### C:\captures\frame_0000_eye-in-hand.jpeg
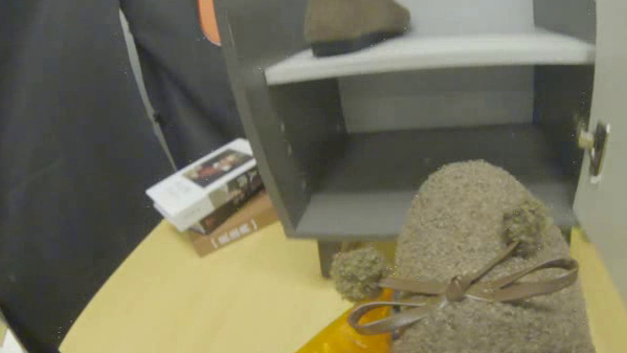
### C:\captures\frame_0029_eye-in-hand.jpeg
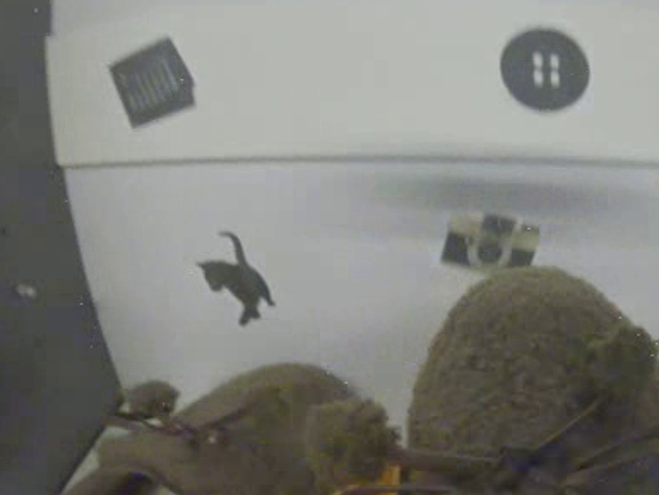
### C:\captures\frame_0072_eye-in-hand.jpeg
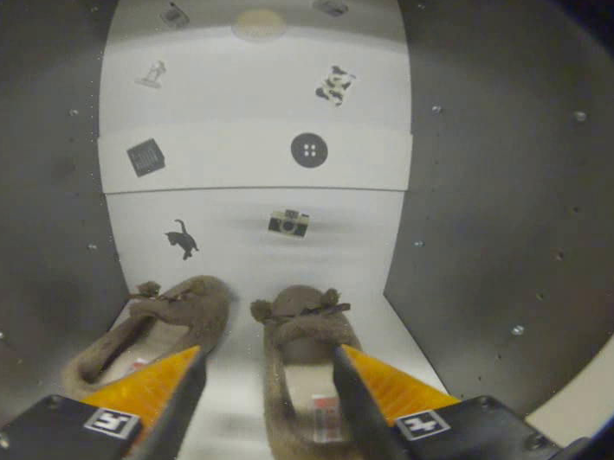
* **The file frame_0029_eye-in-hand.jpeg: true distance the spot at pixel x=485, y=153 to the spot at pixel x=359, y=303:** 9.4 cm
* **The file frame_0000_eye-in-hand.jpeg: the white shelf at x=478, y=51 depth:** 24.6 cm
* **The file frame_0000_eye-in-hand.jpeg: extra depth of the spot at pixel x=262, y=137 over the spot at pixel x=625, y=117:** 19.4 cm
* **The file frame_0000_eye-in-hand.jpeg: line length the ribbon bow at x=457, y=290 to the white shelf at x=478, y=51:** 24.2 cm
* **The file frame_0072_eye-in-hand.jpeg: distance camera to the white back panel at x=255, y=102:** 23.4 cm
